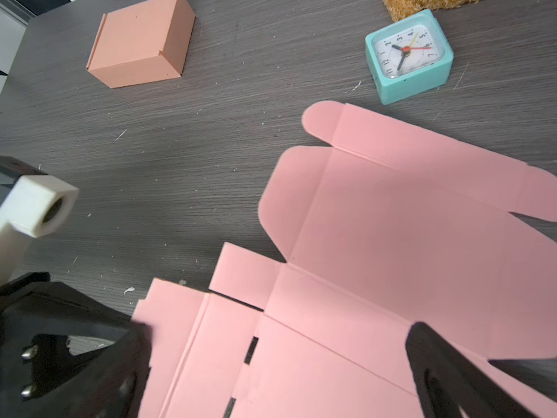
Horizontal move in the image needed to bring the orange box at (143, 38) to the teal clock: right.
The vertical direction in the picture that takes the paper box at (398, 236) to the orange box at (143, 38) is up.
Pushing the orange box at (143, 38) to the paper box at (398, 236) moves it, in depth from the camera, closer
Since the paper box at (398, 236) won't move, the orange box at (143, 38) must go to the right in the image to meet it.
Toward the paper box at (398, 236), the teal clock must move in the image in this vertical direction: down.
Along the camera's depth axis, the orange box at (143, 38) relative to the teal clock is farther.
